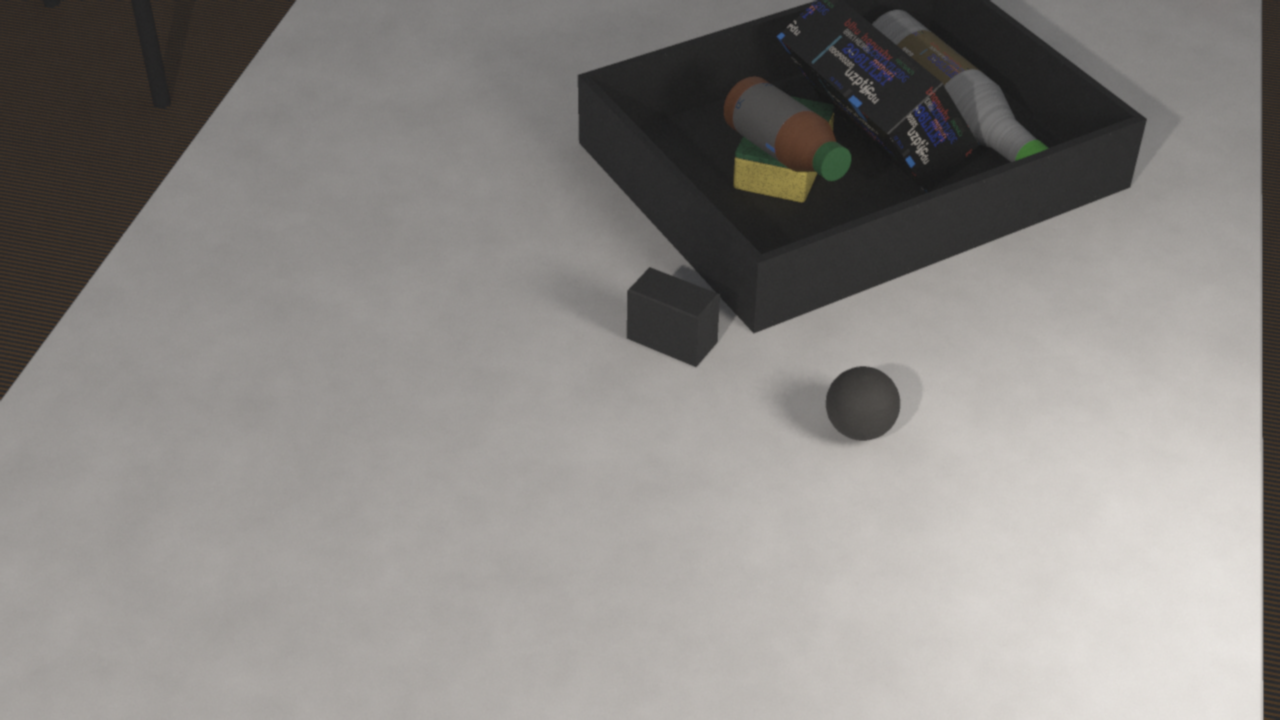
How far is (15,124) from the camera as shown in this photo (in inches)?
109.30

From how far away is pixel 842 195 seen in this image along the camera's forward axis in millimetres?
1590

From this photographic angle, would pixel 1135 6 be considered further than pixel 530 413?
Yes

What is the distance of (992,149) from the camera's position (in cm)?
164.2

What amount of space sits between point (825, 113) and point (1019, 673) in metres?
0.598

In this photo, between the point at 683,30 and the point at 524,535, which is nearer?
the point at 524,535

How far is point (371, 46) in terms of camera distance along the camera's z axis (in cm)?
176.4

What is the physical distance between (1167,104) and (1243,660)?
663mm

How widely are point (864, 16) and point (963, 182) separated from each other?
1.006 feet

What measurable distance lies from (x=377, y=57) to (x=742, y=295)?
1.680 feet

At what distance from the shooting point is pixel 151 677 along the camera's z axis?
1.203 metres

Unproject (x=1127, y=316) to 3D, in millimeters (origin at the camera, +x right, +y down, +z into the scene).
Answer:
(402, -36, 1479)

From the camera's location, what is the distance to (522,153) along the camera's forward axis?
163.7 centimetres

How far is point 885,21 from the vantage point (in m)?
1.693

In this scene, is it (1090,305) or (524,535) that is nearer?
(524,535)

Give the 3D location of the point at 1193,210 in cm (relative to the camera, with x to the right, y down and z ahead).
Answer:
(48.9, -13.2, 158.3)

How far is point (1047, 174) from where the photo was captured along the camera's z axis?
5.022 feet
